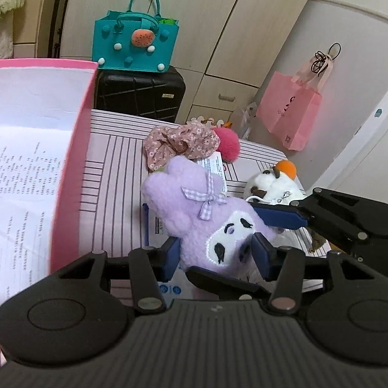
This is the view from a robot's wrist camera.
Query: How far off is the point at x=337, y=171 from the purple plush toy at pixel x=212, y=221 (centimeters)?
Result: 81.9
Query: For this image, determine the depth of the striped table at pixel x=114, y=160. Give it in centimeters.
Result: 28.7
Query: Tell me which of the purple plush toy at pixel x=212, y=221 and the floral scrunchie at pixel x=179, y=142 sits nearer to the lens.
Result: purple plush toy
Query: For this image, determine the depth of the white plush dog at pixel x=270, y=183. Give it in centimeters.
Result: 26.7
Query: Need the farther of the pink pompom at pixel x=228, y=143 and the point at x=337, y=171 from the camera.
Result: point at x=337, y=171
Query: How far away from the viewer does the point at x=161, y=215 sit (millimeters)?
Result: 154
